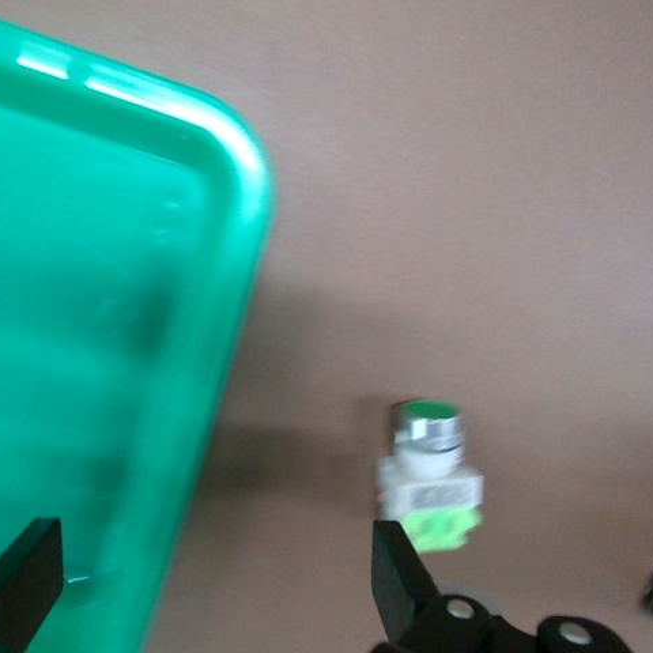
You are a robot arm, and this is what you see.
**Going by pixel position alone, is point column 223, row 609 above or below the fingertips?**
Below.

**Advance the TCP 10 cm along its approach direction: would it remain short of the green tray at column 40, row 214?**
No.

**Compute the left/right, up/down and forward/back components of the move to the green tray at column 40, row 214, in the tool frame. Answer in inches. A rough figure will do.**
3 in left; 4 in up; 2 in forward.

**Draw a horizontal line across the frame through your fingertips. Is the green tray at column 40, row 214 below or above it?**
Above.

